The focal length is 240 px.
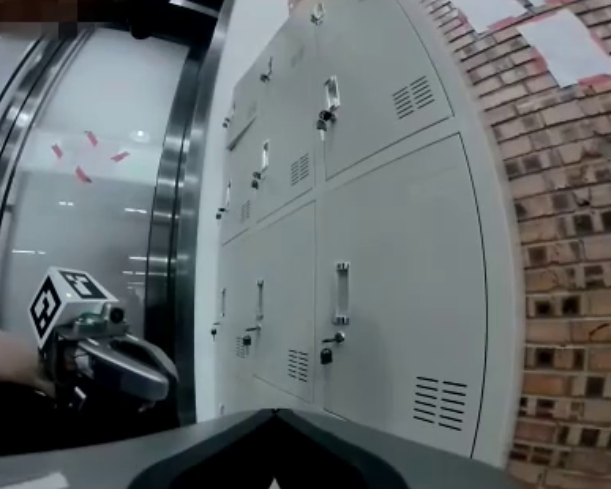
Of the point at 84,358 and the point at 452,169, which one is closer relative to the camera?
the point at 84,358

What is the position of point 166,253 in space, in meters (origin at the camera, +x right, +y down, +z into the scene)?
(-0.620, 0.018, 0.975)

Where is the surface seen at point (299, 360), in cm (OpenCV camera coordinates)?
(-1.0, 24.4, 46.4)

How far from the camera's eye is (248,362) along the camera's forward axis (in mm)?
620

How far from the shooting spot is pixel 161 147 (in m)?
1.15

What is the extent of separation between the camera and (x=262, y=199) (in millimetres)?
744

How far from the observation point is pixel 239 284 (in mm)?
758

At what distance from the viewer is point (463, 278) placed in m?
0.27

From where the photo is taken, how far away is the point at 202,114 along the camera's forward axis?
3.992 feet

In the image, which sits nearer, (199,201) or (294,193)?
(294,193)

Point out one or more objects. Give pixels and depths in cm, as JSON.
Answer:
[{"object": "lockers", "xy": [376, 268], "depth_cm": 37.5}]

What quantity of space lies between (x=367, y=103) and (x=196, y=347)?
955 mm

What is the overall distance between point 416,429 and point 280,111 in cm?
90.2

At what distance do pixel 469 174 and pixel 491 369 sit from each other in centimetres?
24.5

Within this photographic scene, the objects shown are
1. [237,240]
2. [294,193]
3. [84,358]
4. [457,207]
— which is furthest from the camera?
[237,240]

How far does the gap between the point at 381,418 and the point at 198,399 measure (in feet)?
2.61

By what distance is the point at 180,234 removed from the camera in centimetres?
95.8

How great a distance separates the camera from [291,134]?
68.5cm
